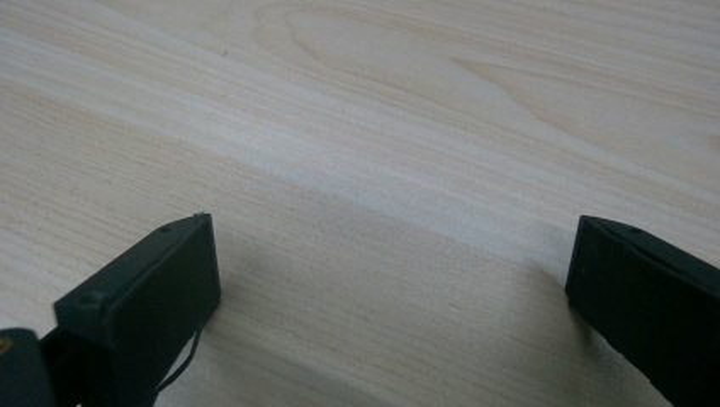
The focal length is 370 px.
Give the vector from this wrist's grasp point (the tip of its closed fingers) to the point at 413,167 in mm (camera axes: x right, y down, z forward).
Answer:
(8, -18, 3)

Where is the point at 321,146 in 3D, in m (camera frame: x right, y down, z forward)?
(-0.012, -0.018, 0.119)

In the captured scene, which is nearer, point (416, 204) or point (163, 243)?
point (163, 243)

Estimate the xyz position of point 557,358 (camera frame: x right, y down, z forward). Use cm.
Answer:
(4.9, 3.8, 9.0)

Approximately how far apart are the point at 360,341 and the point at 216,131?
81 mm

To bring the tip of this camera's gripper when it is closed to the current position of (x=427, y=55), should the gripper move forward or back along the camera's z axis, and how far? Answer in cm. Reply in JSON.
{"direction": "forward", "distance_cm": 2.6}

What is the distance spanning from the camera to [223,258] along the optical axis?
0.102m

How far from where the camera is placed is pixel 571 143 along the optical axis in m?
0.120

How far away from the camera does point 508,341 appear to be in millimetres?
92

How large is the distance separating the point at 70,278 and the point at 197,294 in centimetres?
5.3

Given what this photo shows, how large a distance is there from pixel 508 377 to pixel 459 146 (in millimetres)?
68

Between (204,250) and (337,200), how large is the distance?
44mm

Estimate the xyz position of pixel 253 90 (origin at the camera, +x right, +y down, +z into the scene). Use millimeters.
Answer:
(-37, -40, 130)

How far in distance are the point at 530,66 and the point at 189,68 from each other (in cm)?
12.6

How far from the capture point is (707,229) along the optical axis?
106 mm

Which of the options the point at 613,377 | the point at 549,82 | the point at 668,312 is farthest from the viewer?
the point at 549,82

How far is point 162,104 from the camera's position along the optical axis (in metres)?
0.128

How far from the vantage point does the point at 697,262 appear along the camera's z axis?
6.2 cm

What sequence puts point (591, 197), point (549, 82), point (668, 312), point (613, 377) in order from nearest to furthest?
point (668, 312) < point (613, 377) < point (591, 197) < point (549, 82)

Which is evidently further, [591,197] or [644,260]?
[591,197]

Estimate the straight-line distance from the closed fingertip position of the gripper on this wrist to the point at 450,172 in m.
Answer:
0.025

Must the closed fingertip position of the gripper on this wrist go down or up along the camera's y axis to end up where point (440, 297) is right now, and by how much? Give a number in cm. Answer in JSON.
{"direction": "down", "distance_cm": 1.8}

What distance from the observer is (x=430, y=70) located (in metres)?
0.135

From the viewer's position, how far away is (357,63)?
136 mm

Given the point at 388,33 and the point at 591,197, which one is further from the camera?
the point at 388,33

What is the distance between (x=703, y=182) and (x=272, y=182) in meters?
0.133

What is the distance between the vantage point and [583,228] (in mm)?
79
